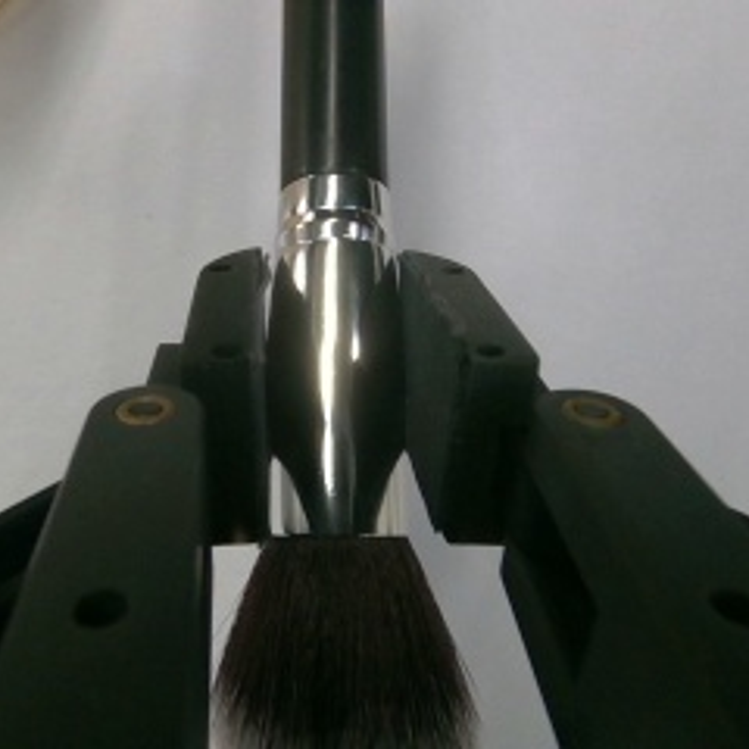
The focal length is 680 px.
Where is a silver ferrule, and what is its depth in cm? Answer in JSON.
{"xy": [332, 347], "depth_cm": 9.9}
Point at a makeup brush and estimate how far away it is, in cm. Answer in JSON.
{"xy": [341, 669], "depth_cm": 8.3}
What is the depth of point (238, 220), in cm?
17.5
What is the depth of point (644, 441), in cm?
7.3
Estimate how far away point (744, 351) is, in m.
0.158
